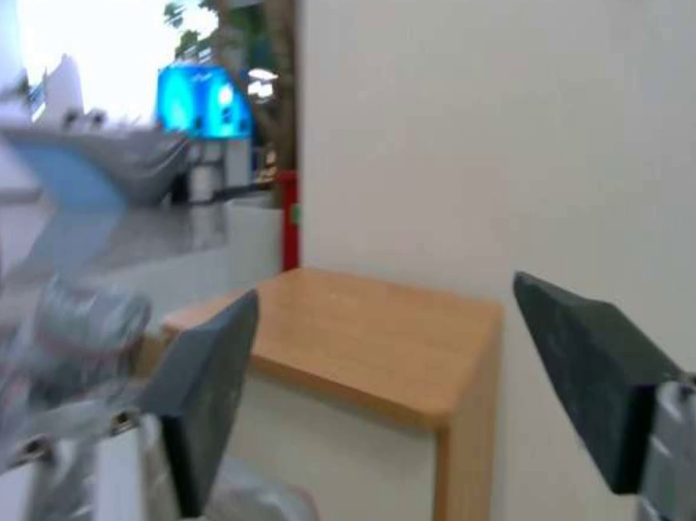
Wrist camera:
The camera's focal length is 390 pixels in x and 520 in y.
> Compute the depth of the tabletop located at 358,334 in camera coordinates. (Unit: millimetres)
526 millimetres
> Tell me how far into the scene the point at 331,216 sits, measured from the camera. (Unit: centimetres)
82.0 centimetres
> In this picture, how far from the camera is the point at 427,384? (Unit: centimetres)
41.3 centimetres
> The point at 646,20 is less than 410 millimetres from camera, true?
no
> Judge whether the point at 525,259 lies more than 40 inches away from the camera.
no
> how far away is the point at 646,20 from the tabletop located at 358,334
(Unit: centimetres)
53.1 centimetres
